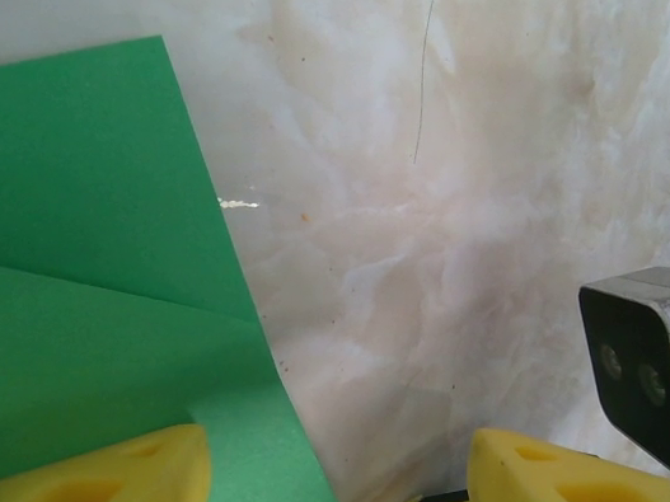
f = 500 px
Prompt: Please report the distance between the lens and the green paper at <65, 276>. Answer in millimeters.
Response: 71 mm

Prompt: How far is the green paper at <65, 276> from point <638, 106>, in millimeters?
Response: 232 mm

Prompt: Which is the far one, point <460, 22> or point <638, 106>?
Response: point <638, 106>

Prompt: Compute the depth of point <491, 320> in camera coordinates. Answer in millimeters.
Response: 161 mm

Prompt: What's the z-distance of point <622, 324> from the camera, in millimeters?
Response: 112 mm

